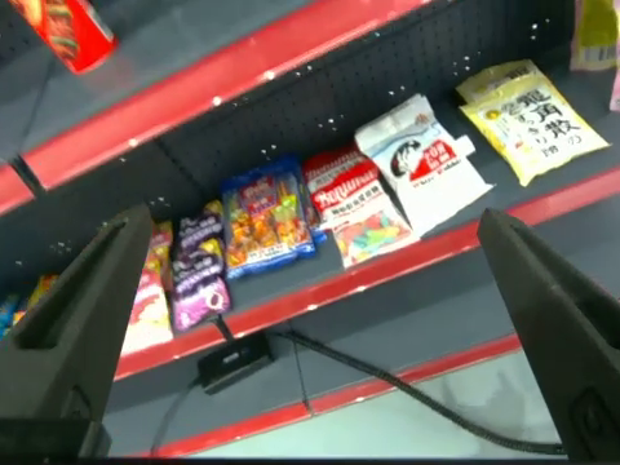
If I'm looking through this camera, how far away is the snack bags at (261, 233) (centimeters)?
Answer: 75.4 cm
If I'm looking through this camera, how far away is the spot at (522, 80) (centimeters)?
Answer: 75.4 cm
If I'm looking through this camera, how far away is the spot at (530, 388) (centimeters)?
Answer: 95.6 cm
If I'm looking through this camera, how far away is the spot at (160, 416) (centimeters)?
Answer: 109.0 cm
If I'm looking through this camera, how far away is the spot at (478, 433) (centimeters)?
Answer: 93.0 cm
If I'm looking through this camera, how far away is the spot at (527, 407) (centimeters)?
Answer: 93.6 cm
